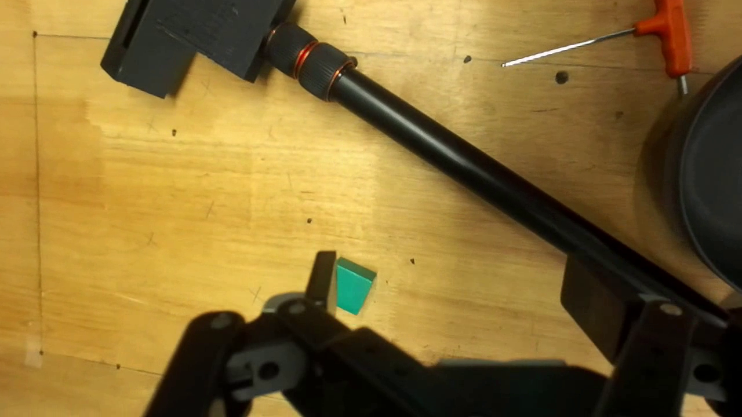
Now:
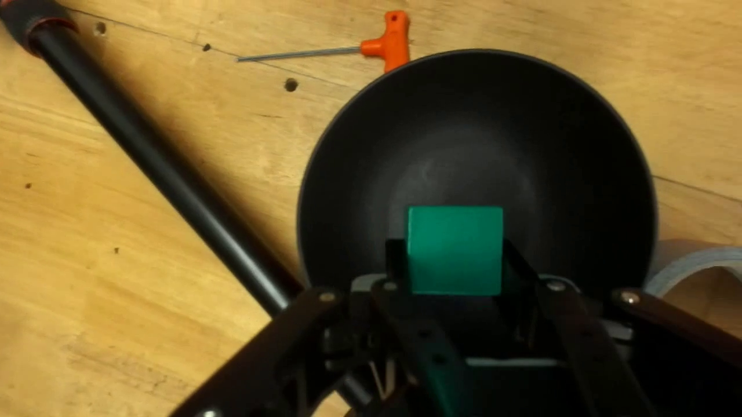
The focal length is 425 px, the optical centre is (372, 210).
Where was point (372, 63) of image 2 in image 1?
[643, 41]
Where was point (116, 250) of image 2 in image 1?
[411, 261]
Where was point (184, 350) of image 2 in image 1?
[496, 336]
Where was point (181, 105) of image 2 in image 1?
[450, 118]
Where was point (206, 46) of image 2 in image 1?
[466, 58]
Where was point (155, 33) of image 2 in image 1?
[411, 56]
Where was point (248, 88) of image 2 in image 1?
[518, 88]
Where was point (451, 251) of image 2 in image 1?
out of view
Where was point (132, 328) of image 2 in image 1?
[440, 326]
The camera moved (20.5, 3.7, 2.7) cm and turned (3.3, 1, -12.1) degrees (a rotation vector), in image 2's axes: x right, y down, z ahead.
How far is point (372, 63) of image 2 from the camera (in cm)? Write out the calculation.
Match in image 1: (643, 41)
Lens distortion: small
Corrected for the turn = (643, 41) rotated by (-3.3, -1, 12.1) degrees = (654, 128)
Parallax in x = 654 - 372 = 282 px
Pixels from centre = 654 - 372 = 282 px
Depth = (focal length * move right - pixels from centre * move ahead) / parallax = (425 * 20.5 - 282 * 2.7) / 282 = (8712.5 - 761.4) / 282 = 7951.1 / 282 = 28.2 cm
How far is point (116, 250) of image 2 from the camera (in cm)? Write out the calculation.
Match in image 1: (411, 261)
Lens distortion: small
Corrected for the turn = (411, 261) rotated by (-3.3, -1, 12.1) degrees = (390, 292)
Parallax in x = 390 - 116 = 274 px
Pixels from centre = 390 - 372 = 18 px
Depth = (focal length * move right - pixels from centre * move ahead) / parallax = (425 * 20.5 - 18 * 2.7) / 274 = (8712.5 - 48.6) / 274 = 8663.9 / 274 = 31.6 cm
